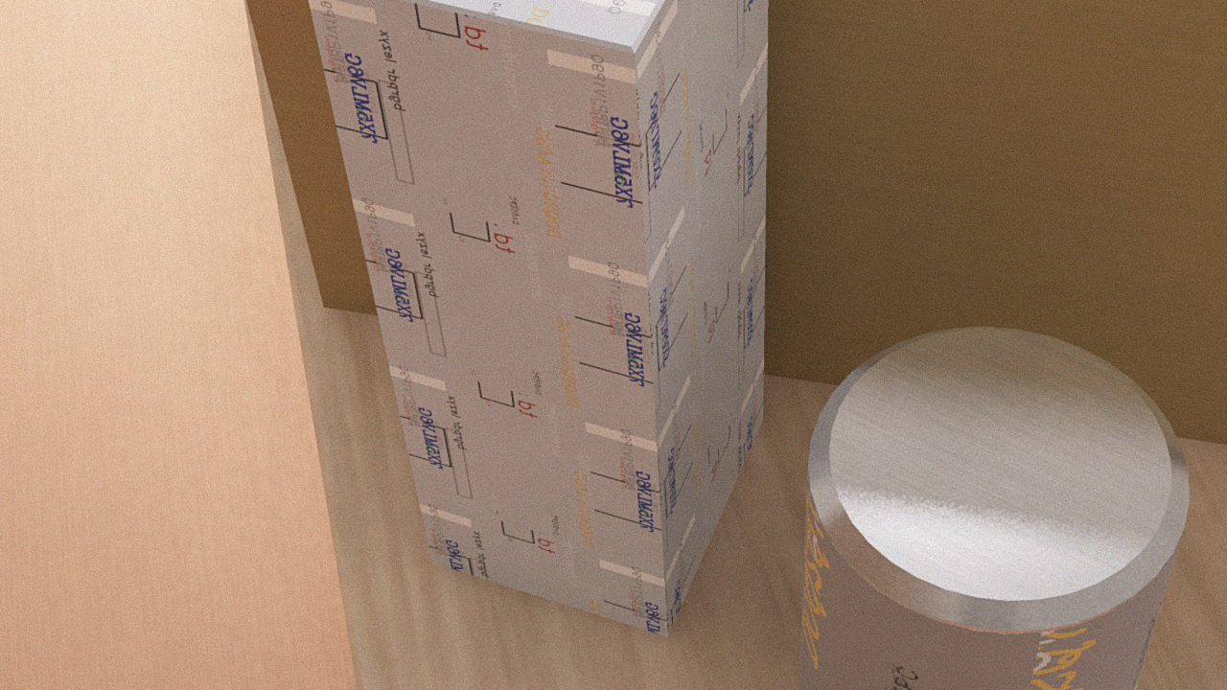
(1) Guess how far the can at (987,519) is from the lens.
Options: 14.6 inches | 35.6 inches | 22.8 inches
Solution: 14.6 inches
(2) Guess how far the point at (460,252) is from the lens.
Options: 15.7 inches | 26.4 inches
Solution: 15.7 inches
(3) Guess how far the point at (52,153) is from the lens.
Options: 58.4 inches | 99.2 inches
Solution: 58.4 inches
(4) Guess how far the point at (780,203) is from the lens.
Options: 4.8 inches | 19.1 inches | 9.6 inches | 38.1 inches
Solution: 19.1 inches
(5) Guess how far the point at (348,34) is from the lens.
Options: 23.6 inches | 14.3 inches | 5.2 inches | 8.6 inches
Solution: 14.3 inches
